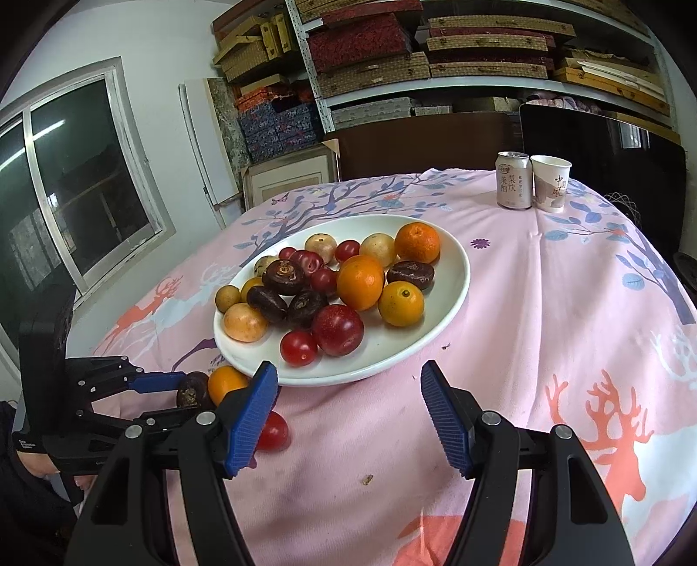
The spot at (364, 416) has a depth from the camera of 16.6 cm.
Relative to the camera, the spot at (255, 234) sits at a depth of 52.4 cm.
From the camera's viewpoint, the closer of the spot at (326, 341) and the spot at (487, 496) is the spot at (487, 496).
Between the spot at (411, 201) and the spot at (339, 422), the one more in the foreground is the spot at (339, 422).
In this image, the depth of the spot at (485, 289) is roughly 23.5 cm.
